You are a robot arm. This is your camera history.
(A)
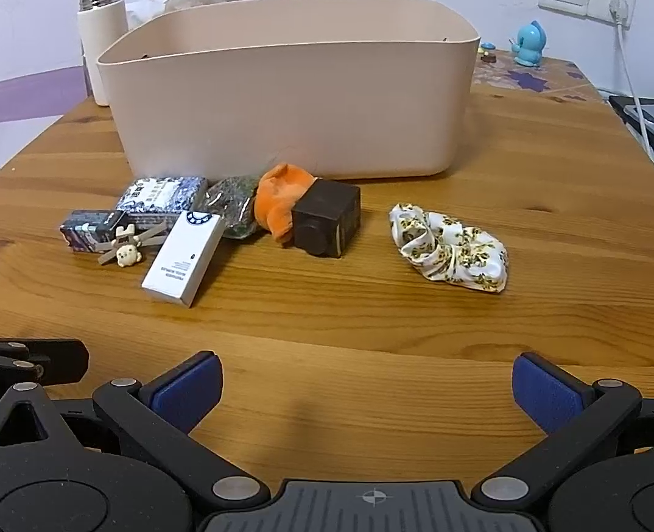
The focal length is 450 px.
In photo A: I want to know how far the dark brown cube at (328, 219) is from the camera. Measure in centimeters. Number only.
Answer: 27.7
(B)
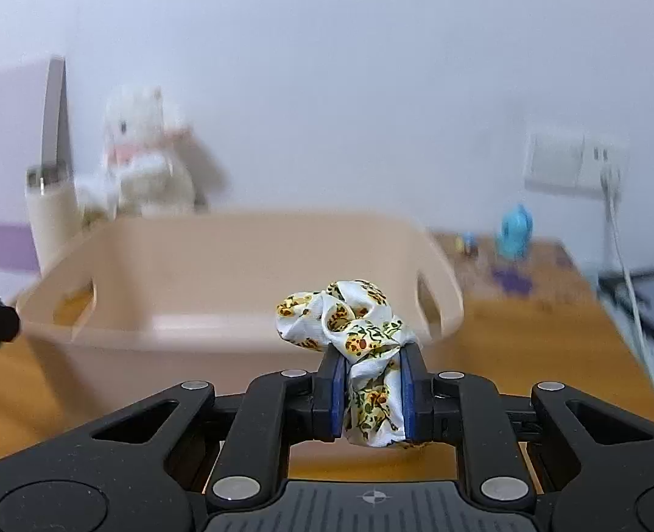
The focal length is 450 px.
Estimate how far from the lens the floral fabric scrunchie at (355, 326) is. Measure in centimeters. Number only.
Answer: 13.3
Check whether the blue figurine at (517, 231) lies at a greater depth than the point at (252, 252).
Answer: yes
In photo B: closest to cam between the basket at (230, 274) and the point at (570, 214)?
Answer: basket at (230, 274)
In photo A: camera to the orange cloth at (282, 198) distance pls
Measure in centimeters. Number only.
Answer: 29.7
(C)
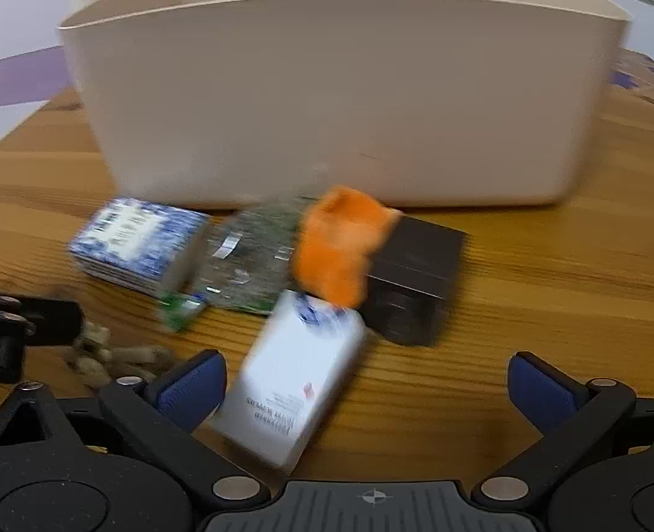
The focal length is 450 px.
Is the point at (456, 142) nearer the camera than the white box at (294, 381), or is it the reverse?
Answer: white box at (294, 381)
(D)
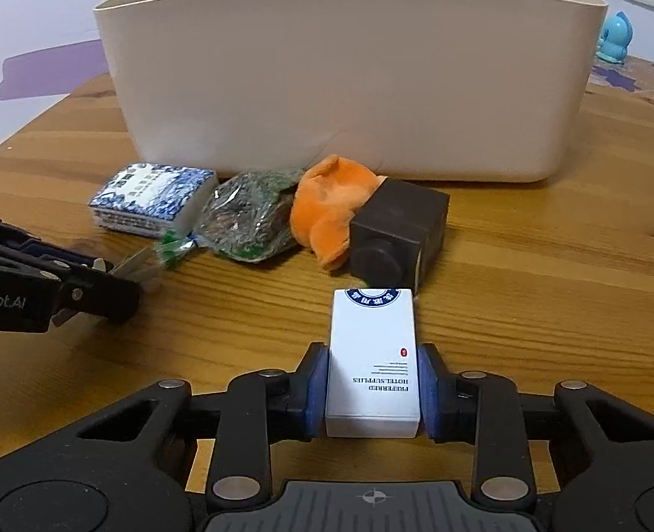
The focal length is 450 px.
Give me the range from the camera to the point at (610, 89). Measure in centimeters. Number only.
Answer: 39.8
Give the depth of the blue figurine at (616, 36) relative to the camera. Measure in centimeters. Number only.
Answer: 44.6
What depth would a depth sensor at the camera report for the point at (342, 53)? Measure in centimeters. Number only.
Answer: 20.0
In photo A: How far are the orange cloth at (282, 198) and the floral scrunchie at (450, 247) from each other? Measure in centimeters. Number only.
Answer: 11.2
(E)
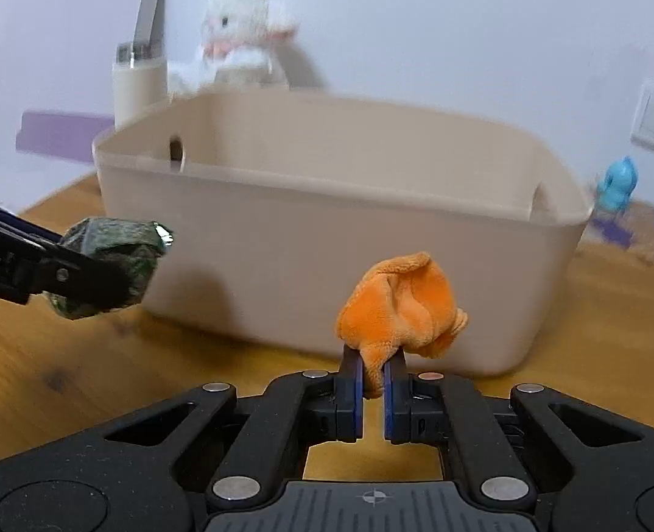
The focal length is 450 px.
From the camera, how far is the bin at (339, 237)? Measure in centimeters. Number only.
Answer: 21.3
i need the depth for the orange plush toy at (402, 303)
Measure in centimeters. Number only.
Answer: 13.9
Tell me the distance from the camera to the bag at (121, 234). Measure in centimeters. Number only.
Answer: 17.9
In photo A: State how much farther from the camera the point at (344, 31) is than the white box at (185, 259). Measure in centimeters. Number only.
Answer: 17.1
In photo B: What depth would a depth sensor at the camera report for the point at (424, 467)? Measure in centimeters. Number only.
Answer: 29.7
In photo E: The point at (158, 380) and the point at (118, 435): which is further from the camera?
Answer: point at (158, 380)
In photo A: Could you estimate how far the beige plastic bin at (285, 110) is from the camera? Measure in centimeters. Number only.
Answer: 30.5
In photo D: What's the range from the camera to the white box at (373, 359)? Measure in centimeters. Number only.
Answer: 14.1
